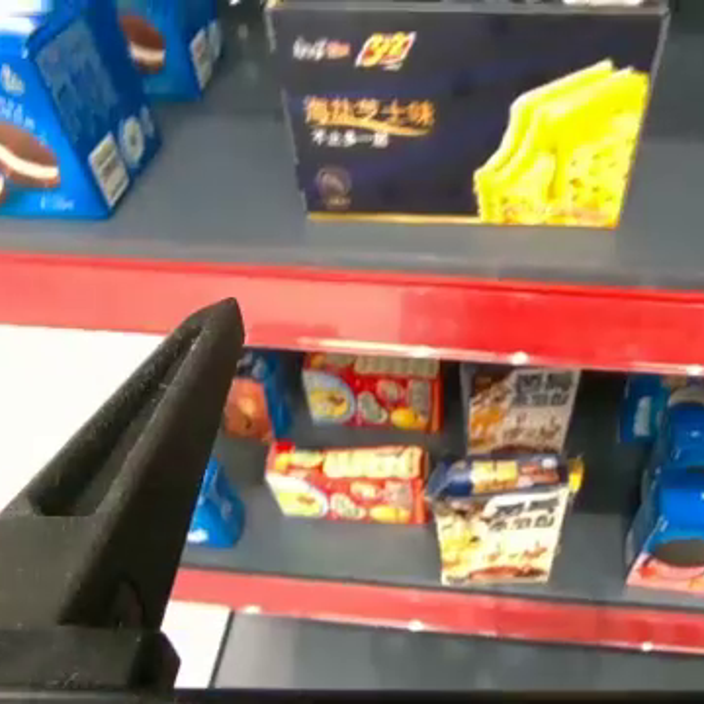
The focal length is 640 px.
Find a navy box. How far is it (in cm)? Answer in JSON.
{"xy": [470, 108], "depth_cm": 27.6}
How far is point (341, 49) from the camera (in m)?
0.260
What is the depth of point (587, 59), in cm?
25.7
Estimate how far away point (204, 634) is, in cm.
95.4
